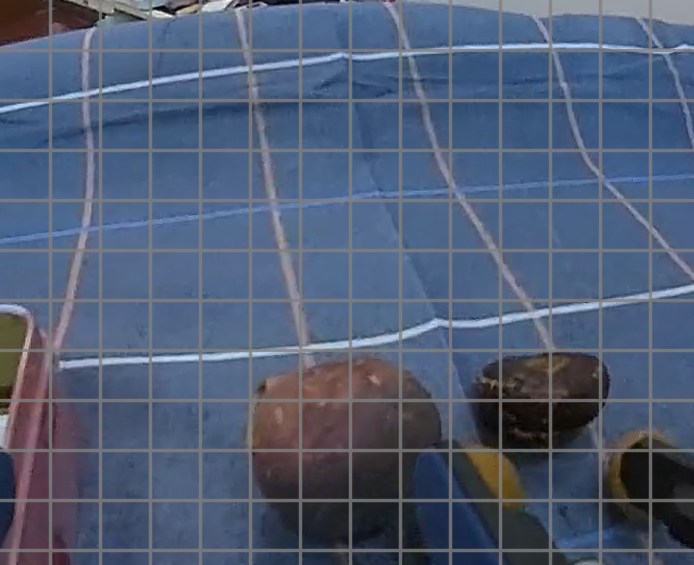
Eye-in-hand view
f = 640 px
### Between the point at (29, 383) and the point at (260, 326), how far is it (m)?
approx. 0.096 meters

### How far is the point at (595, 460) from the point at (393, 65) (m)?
approx. 0.230 meters

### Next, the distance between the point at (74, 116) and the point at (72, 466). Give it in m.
approx. 0.209 meters

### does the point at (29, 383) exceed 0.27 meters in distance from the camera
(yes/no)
no

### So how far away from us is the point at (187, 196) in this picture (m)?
approx. 0.293 meters

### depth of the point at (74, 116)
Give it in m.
approx. 0.304 meters

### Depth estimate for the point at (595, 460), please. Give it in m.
approx. 0.185 meters

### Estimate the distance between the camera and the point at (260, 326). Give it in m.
approx. 0.227 meters

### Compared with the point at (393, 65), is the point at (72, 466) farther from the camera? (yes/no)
no

